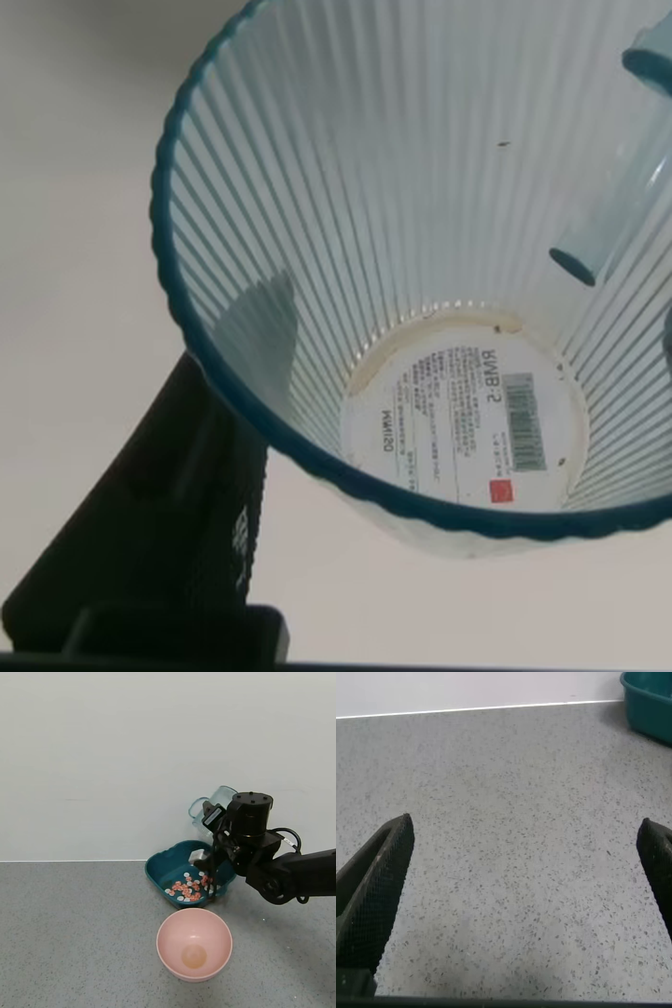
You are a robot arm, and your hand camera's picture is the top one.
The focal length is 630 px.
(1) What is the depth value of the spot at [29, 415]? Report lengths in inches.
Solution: 10.6 inches
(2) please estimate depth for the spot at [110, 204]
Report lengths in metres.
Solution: 0.252 metres
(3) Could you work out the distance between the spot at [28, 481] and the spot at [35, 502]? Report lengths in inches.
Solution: 0.4 inches
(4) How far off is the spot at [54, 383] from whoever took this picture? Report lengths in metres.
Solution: 0.266 metres
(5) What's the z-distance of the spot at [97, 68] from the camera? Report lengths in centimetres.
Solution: 24.2 centimetres
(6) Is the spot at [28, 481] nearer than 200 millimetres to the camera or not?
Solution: nope
